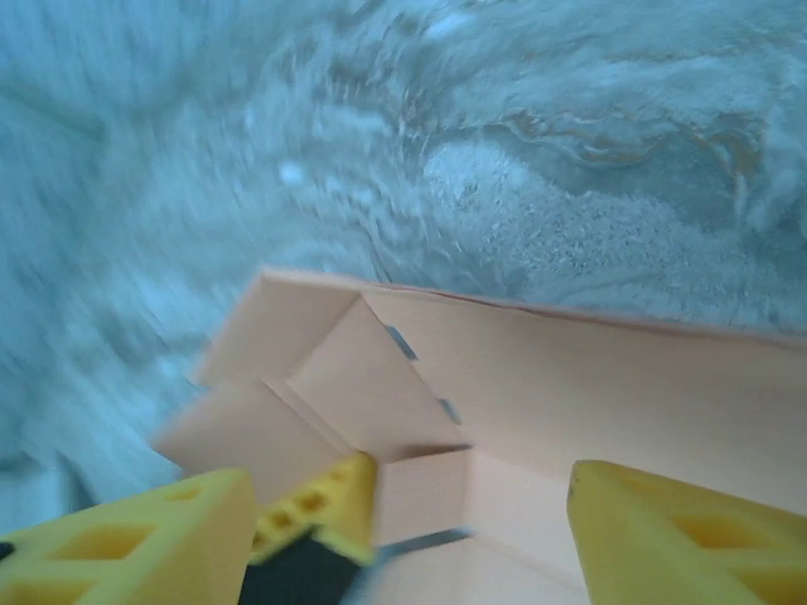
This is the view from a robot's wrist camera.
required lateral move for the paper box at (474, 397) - Right.
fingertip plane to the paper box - 7.2 cm.
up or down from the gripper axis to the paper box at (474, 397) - Down.
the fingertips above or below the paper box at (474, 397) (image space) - Below.
